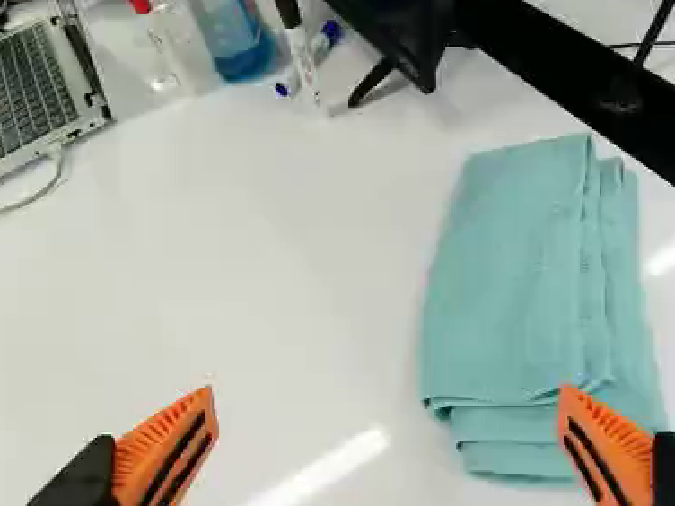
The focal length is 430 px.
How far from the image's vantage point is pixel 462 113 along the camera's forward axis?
16.67 inches

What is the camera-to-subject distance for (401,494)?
24.1 cm

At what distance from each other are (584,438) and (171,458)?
145 millimetres

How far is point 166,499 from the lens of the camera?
14.1 cm

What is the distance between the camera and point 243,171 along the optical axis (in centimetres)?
44.0

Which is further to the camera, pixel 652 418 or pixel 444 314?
pixel 444 314

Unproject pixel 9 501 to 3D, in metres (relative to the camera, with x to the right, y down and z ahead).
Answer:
(-0.223, 0.170, 0.295)

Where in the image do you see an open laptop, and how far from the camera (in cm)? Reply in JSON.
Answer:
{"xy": [13, 99], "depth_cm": 57.6}

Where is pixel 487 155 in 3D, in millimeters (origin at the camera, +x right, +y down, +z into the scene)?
(128, -82, 366)

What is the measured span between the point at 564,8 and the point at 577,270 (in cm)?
36.1

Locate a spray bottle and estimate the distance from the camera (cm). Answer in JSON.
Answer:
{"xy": [218, 9], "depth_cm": 47.0}

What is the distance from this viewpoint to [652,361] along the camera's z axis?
0.746ft

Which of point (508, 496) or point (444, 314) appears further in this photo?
point (444, 314)

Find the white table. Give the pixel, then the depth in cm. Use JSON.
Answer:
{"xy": [210, 287], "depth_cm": 36.6}

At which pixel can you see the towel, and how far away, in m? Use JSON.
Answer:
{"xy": [535, 298], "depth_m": 0.263}

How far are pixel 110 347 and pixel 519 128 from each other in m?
0.397

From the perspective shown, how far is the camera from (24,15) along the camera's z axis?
28.85 inches

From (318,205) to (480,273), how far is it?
0.163 meters

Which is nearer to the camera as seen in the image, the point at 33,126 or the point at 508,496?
the point at 508,496

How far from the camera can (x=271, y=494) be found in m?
0.258

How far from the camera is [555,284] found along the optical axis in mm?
263
